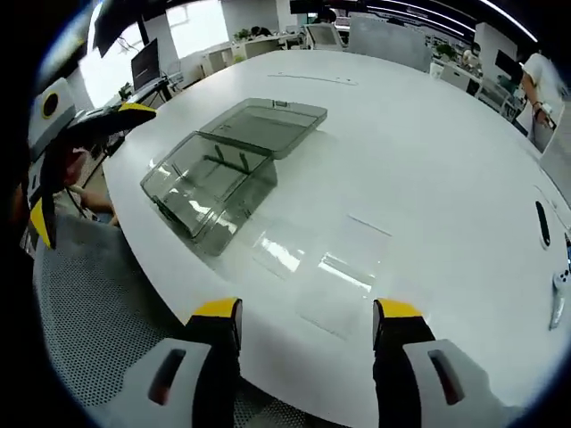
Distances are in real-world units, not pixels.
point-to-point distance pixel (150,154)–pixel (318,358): 48.3 centimeters
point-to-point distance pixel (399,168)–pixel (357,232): 11.8 centimeters
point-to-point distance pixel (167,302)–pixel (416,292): 25.2 centimeters
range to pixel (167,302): 15.0 centimeters
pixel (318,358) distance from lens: 12.1 centimeters
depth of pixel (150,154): 31.3 centimeters
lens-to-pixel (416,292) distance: 14.0 centimeters
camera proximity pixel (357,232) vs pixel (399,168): pixel (357,232)
